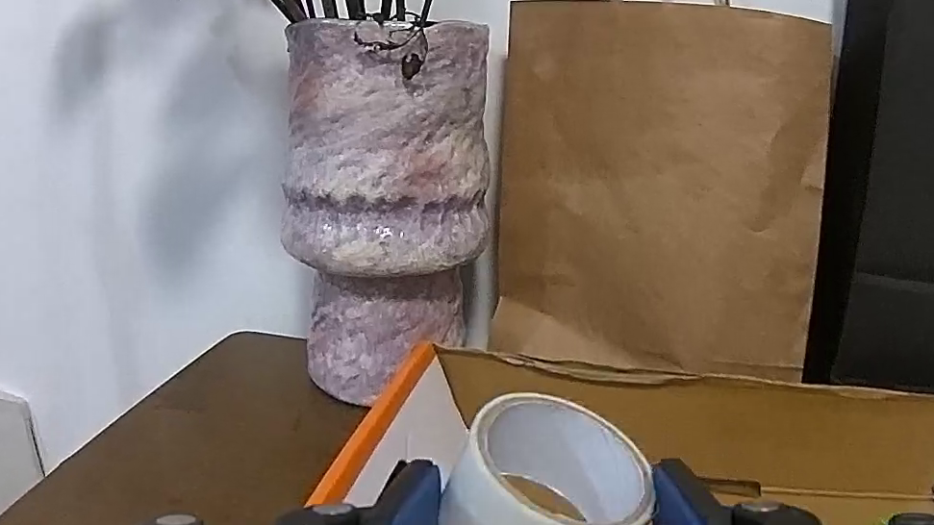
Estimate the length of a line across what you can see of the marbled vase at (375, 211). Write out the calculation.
True size ≈ 12.3 cm
Opposite edges: (286, 210), (487, 214)
Size in the image = √((487 − 286)² + (214 − 210)²) = 201 px
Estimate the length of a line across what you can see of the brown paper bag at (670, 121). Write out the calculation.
True size ≈ 20.2 cm
Opposite edges: (505, 108), (826, 135)
Size in the image = √((826 − 505)² + (135 − 108)²) = 322 px
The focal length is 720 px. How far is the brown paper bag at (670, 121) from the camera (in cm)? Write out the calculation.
Depth = focal length × true size / size in the image = 720 × 20.2 / 322 = 45.2 cm
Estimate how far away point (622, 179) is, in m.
0.428
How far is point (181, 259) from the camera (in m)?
0.568
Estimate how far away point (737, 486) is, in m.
0.388
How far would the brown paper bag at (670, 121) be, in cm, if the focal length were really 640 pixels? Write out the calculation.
Depth = focal length × true size / size in the image = 640 × 20.2 / 322 = 40.1 cm
